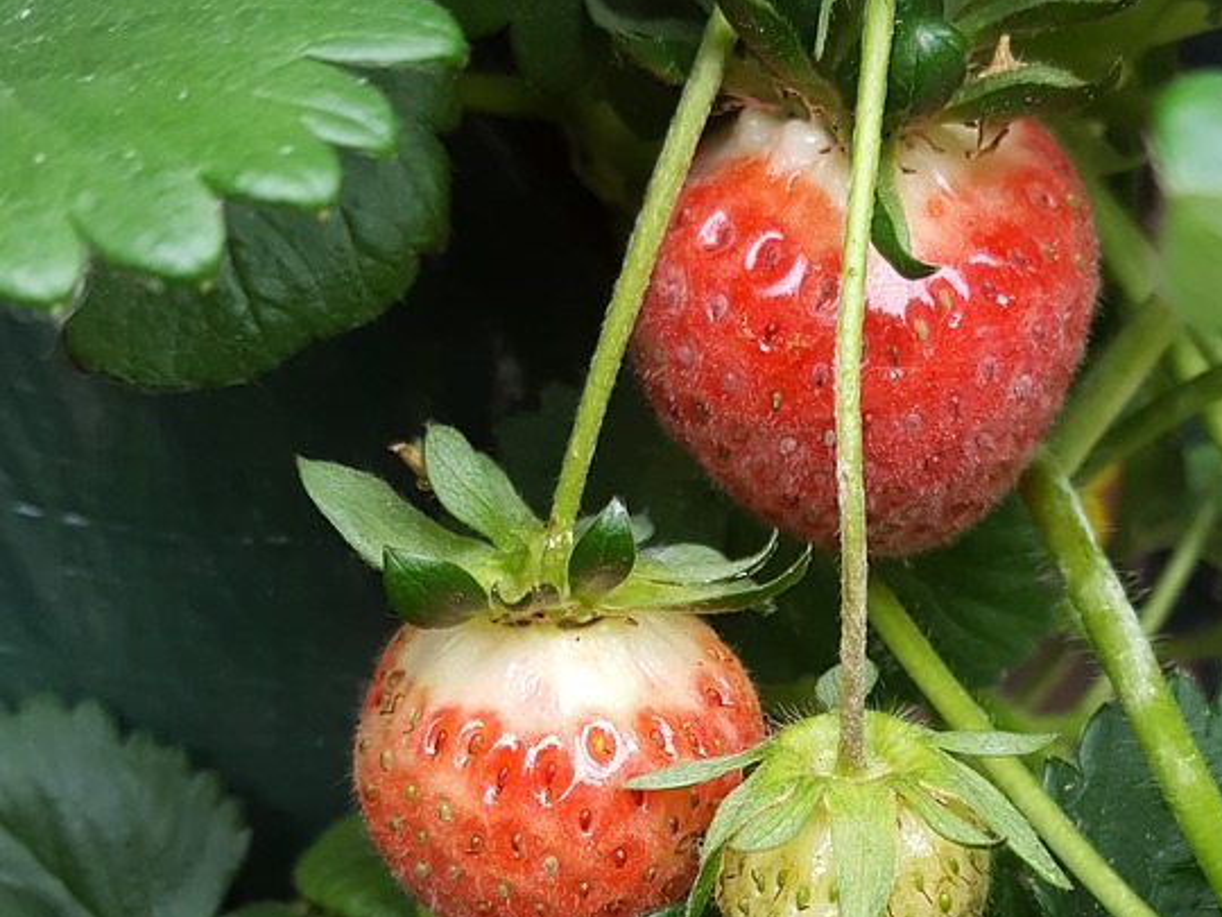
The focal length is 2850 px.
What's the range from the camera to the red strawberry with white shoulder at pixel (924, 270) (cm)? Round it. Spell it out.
twenty centimetres
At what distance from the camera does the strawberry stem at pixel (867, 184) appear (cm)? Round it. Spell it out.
nineteen centimetres
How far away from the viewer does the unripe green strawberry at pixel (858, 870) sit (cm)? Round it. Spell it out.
nineteen centimetres
